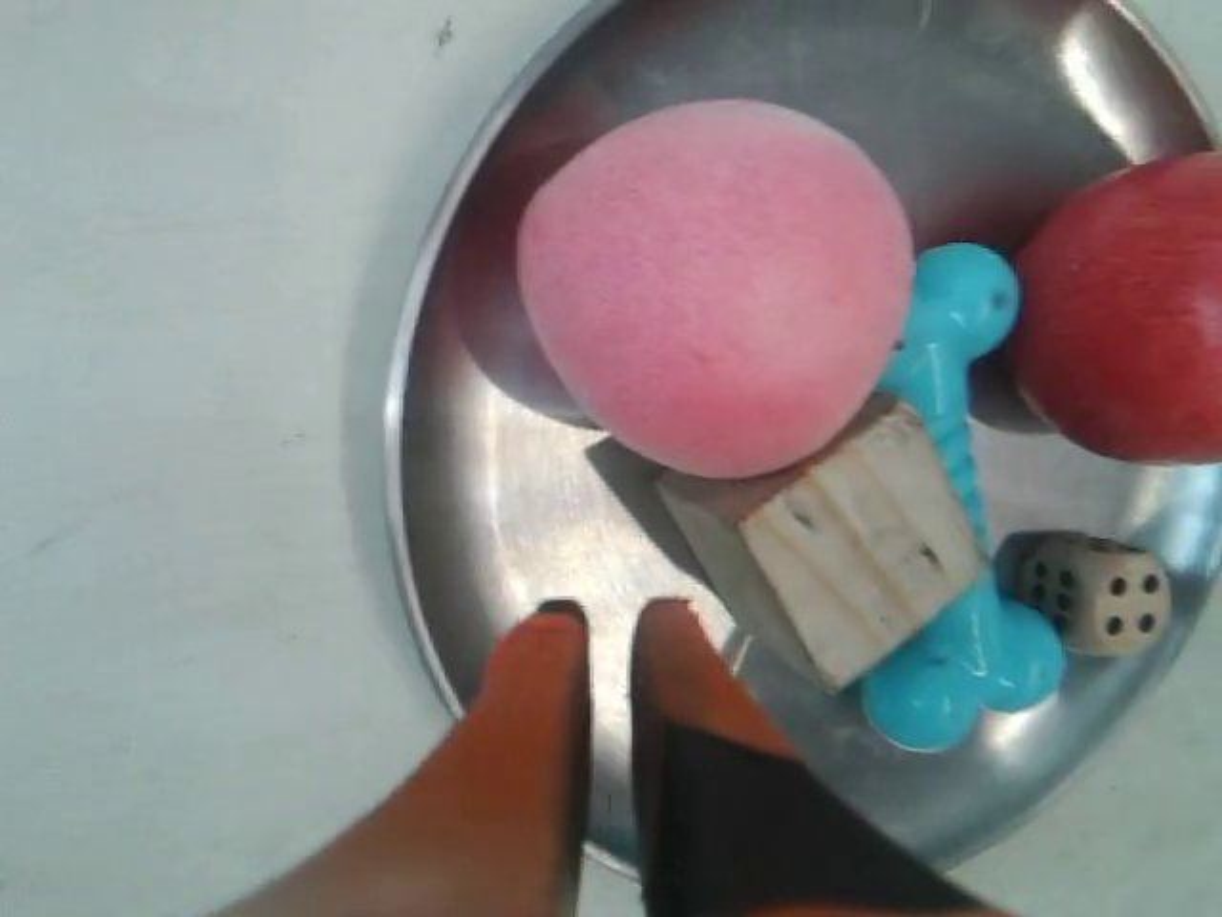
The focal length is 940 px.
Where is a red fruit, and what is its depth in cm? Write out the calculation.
Location: (1117, 339)
Opposite edges: (1116, 176), (1116, 457)
Size in the image = 457 - 176 = 281 px
Real size ~ 7.3 cm
Distance from the camera = focal length * real size / size in the image = 940 * 7.3 / 281 = 24.4 cm
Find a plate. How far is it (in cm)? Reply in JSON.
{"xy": [990, 106], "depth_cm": 26.9}
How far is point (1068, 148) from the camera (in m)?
0.279
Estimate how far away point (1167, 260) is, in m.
0.226
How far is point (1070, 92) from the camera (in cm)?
27.3
